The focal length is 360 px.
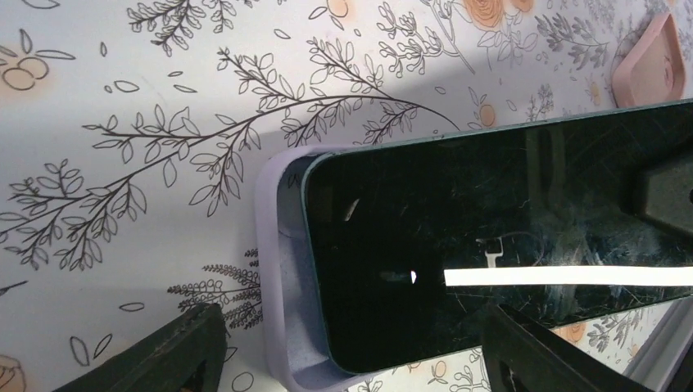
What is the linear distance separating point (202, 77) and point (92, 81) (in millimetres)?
26

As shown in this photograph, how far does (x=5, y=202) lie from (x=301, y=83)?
0.270ft

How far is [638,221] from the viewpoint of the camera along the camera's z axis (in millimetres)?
120

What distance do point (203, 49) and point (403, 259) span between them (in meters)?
0.08

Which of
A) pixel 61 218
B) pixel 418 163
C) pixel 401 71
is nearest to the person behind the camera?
pixel 61 218

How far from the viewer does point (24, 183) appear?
0.08m

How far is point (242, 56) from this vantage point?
10.8 cm

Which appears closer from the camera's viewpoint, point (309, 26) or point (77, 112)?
point (77, 112)

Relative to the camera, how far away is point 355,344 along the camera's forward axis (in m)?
0.11

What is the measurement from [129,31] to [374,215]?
0.267ft

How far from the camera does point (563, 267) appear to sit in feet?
0.38

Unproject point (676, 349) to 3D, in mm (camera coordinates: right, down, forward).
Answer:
(300, 140, 319)

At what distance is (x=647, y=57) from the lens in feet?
1.02

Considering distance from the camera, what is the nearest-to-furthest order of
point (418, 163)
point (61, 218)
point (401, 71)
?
1. point (61, 218)
2. point (418, 163)
3. point (401, 71)

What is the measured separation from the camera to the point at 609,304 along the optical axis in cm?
12.2

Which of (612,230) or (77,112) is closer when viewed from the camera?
(77,112)

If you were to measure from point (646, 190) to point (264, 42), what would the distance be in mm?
132

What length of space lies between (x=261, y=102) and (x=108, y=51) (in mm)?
41

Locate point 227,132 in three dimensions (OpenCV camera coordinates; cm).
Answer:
(-3.5, -1.9, 10.4)

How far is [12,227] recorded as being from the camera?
0.08m

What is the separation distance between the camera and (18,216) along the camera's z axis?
3.04 inches

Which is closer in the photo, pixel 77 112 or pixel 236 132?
pixel 77 112

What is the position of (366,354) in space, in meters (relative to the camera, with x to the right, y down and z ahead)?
(0.006, 0.048, 0.108)
